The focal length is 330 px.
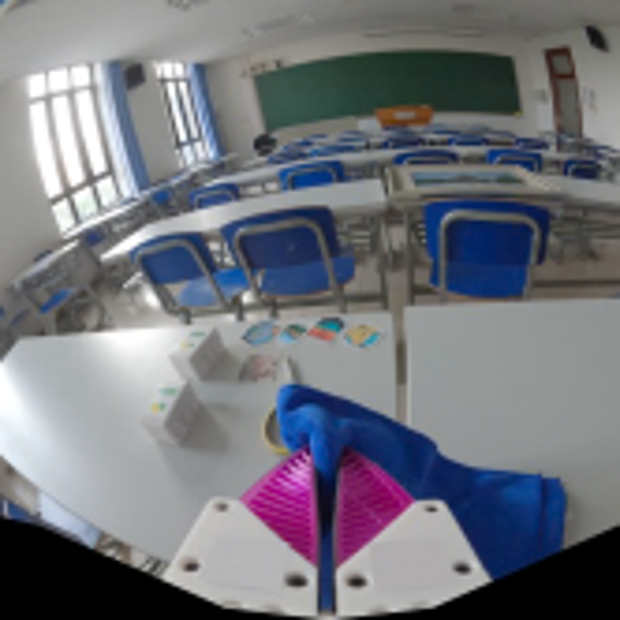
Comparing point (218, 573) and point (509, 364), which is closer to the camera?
point (218, 573)

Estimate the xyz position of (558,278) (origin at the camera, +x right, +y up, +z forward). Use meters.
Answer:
(1.608, 0.229, 1.668)

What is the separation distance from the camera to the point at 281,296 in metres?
1.275

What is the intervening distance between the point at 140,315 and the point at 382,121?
15.560ft

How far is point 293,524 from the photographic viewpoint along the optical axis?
84mm

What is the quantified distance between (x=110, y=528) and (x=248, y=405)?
24.5cm

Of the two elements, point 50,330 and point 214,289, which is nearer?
point 214,289

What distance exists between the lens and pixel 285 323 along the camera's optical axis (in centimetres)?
52.2

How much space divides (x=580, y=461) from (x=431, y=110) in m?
5.868

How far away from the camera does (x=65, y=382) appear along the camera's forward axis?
51.5cm

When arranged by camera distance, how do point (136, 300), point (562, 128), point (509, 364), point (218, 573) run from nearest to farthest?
point (218, 573)
point (509, 364)
point (136, 300)
point (562, 128)

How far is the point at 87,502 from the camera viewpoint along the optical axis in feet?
0.924

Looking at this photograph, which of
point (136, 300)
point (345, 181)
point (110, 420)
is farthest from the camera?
point (136, 300)

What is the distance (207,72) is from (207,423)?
7425 mm

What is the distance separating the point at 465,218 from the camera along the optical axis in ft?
2.622

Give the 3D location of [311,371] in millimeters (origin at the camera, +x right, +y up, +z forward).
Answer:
(2, -79, 417)

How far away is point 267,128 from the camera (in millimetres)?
5949

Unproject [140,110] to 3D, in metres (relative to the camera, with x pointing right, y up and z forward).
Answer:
(-2.741, 3.186, 3.897)

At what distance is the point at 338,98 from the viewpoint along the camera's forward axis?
5428 millimetres

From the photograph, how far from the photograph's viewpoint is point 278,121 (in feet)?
19.128

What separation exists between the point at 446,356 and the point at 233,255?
88.8cm

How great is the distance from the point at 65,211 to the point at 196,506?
4600 mm

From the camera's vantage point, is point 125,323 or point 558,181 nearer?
point 558,181
